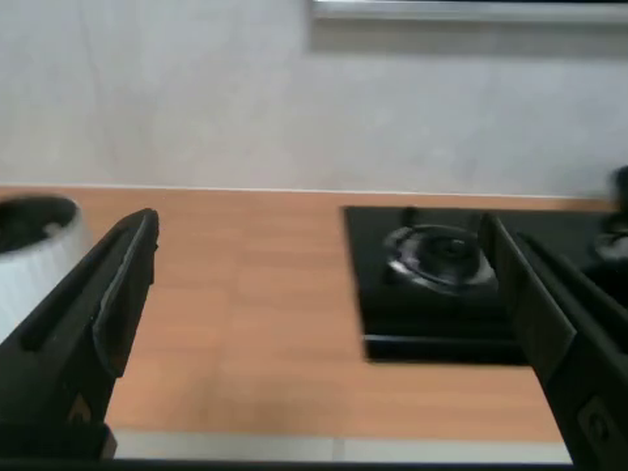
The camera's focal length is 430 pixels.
Depth of pixel (194, 131) from the viewer? -> 89 cm
Depth of pixel (330, 107) from the viewer? -> 88 cm
Depth of pixel (20, 88) from the viewer? -> 83 cm
Depth of pixel (368, 317) from the viewer? -> 63 cm
Depth of pixel (96, 178) from the viewer? -> 95 cm
Depth of pixel (306, 357) from the viewer? -> 56 cm
